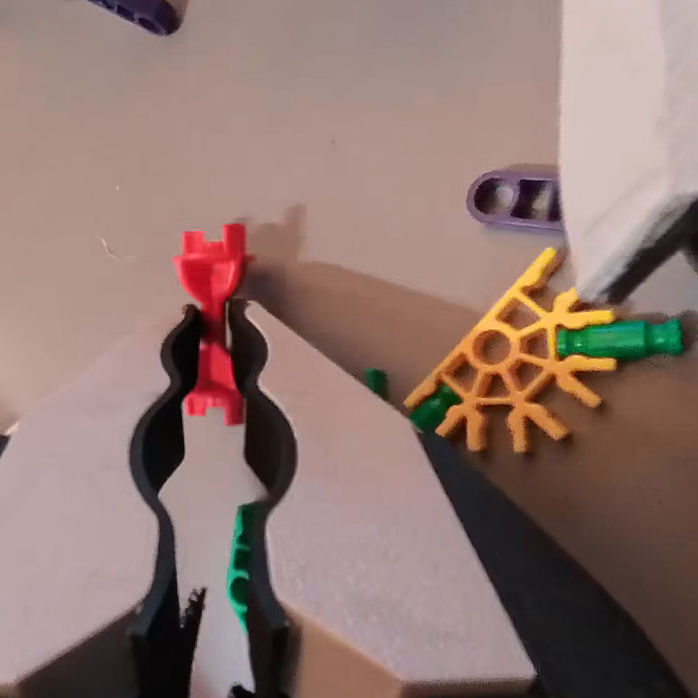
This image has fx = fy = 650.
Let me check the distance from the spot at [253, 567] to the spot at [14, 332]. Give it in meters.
0.157

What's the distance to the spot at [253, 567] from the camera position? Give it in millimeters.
73

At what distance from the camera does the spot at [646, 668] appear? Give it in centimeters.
7.1

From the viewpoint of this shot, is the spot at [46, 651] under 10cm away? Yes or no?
yes

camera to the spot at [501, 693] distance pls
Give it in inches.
2.6

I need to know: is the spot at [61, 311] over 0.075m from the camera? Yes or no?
yes

